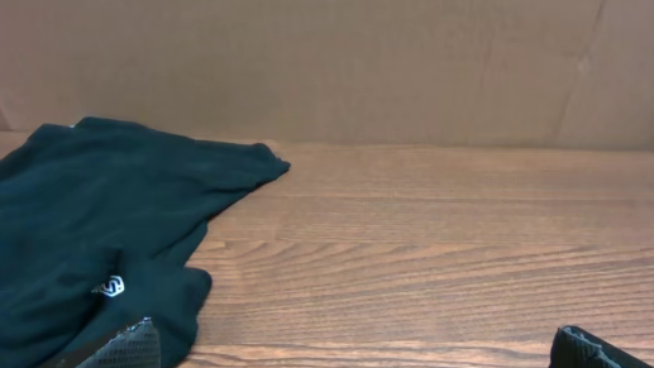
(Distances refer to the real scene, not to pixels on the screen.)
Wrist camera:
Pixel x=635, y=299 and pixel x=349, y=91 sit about 409 mm from each other.
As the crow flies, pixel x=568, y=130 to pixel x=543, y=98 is 80 mm.
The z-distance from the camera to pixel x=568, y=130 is 616 mm.
